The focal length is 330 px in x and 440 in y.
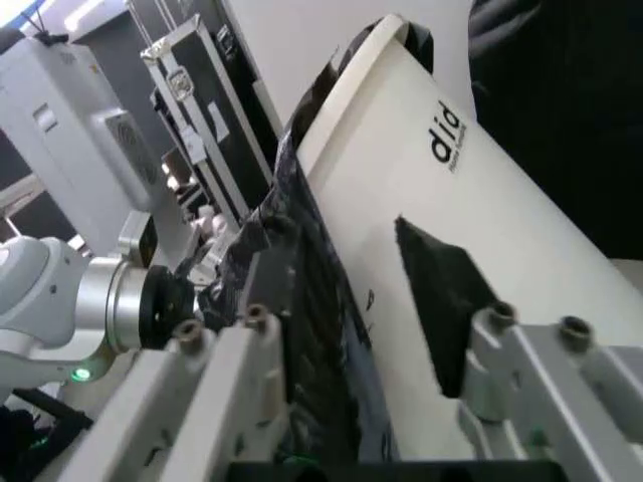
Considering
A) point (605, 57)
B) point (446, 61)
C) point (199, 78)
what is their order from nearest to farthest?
point (605, 57)
point (446, 61)
point (199, 78)

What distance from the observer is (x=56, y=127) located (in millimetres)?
1320

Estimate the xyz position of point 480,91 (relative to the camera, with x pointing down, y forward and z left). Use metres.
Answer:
(-0.134, 0.380, -0.191)

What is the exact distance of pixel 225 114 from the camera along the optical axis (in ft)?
3.979

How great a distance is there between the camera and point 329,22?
0.608 metres

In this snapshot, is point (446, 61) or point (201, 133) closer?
point (446, 61)

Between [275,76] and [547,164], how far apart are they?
2.069ft

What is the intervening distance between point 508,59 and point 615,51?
0.284 feet

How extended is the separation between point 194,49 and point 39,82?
66.8 centimetres

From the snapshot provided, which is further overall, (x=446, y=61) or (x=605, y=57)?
(x=446, y=61)

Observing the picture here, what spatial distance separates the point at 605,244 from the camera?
365 mm

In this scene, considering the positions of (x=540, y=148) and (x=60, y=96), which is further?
(x=60, y=96)

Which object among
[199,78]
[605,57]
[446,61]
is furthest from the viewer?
[199,78]

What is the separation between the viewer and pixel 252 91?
1.287 m

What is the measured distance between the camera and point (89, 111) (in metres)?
1.411

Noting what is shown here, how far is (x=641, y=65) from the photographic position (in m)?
0.277

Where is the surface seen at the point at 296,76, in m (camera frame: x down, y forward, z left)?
(-0.290, 0.753, 0.050)

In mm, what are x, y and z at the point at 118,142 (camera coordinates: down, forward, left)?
(-353, 1495, 927)

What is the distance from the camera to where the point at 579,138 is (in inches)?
12.93

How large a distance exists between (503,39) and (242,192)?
1.082 m

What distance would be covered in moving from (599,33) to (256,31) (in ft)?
2.205

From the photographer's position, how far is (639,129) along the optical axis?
29.7 cm

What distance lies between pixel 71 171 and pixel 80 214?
5.75 inches
